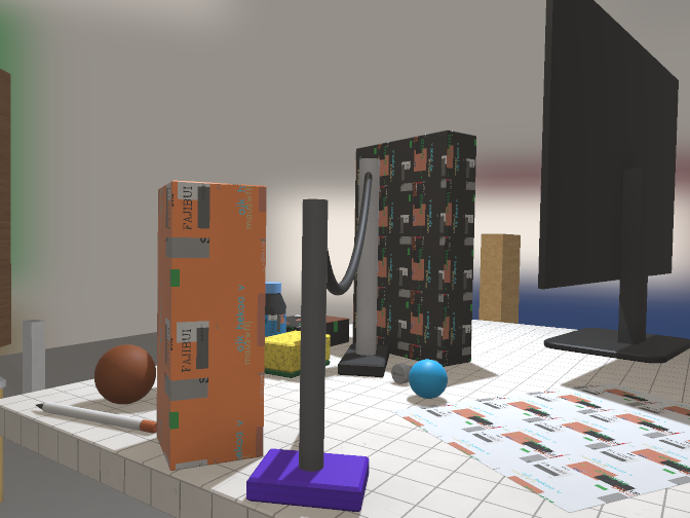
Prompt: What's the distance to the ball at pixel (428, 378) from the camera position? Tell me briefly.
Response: Approximately 546 mm.

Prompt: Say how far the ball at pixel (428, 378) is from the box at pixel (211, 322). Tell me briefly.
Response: Around 255 mm.

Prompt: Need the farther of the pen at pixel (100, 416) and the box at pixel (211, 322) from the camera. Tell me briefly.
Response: My answer is the pen.

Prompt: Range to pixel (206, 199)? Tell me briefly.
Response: It's about 375 mm away.

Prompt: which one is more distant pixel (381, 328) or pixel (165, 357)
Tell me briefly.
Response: Pixel (381, 328) is further.

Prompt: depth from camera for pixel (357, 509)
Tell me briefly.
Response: The depth is 321 mm.

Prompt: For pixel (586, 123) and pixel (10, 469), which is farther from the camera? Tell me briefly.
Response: pixel (10, 469)

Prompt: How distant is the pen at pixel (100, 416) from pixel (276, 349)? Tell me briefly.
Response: I get 225 mm.

